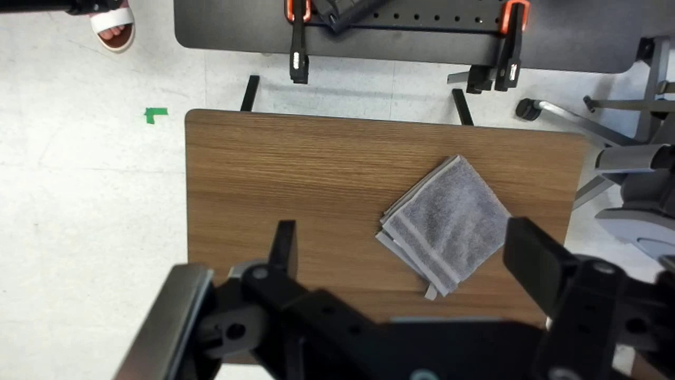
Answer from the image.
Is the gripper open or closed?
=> It is open.
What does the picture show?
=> A gripper is above a brown wooden tabletop with a folded grey cloth on it, with a dark table and a pale floor around it.
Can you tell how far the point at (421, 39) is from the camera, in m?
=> 0.52
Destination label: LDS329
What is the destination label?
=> The destination label is LDS329.
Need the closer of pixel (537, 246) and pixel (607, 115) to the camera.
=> pixel (537, 246)
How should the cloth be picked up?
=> Grip it firmly through all its layers and lift slowly so that it stays folded.
